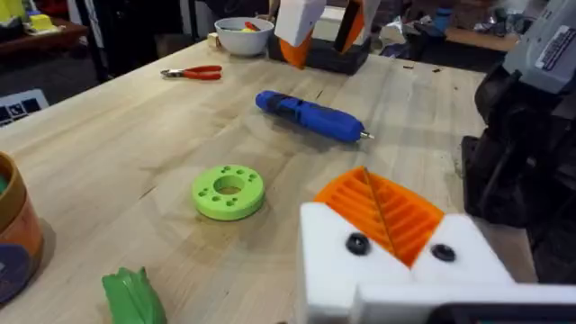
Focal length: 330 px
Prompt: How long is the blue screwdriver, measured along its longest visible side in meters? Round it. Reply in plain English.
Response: That's around 0.21 m.

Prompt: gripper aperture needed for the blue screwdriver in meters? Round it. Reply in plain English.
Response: Roughly 0.05 m.

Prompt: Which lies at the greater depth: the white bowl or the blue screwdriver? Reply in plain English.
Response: That's the white bowl.

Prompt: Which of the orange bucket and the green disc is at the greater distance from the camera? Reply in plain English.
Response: I think the green disc.

